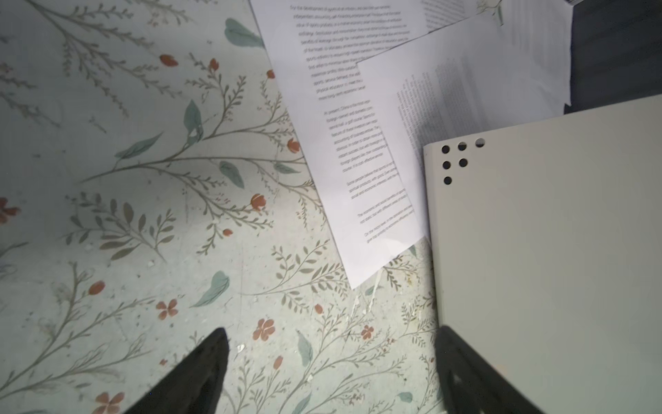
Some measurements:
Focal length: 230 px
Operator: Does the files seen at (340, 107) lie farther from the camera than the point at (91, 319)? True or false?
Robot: true
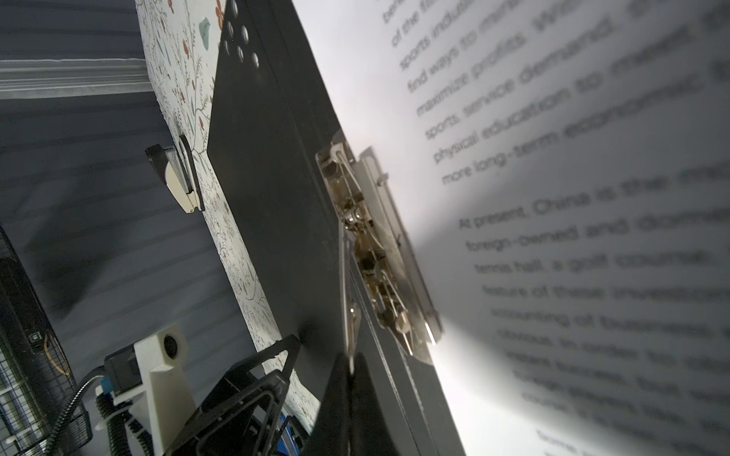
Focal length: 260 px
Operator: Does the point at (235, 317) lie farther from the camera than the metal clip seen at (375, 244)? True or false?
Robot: true
